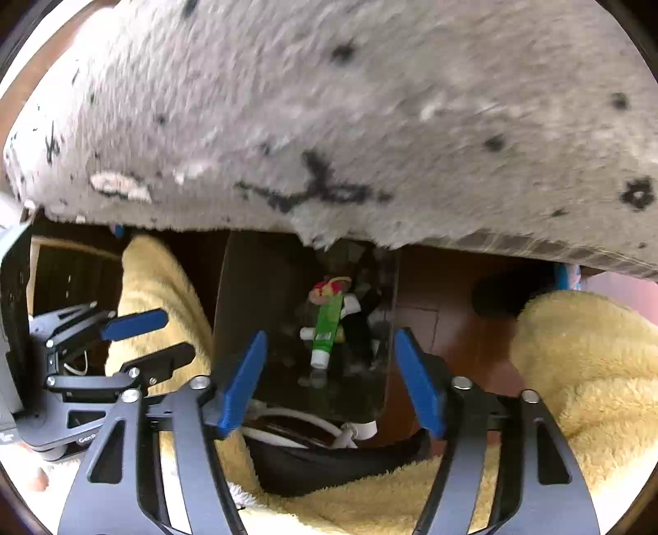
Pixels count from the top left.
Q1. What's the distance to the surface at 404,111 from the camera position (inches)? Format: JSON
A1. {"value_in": 2.9}

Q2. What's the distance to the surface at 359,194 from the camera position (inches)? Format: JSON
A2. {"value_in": 5.1}

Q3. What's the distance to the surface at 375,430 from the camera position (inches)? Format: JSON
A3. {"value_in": 14.7}

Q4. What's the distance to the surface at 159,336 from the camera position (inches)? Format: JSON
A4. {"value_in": 11.3}

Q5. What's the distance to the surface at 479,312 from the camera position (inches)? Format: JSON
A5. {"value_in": 16.8}

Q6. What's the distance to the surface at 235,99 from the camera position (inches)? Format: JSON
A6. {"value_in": 3.2}

